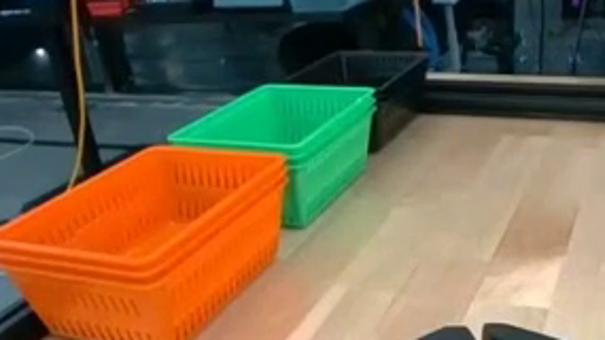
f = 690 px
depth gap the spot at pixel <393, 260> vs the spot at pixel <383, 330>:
8.9 cm
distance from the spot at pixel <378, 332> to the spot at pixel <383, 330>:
0.4 cm
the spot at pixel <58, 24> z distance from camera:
280.6 cm
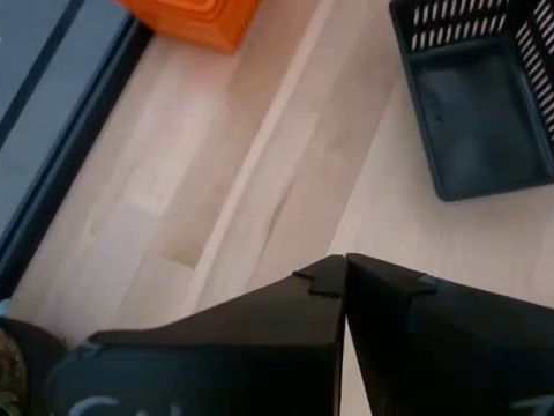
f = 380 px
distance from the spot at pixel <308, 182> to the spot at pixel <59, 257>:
25.9 cm
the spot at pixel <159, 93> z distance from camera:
42.7 cm
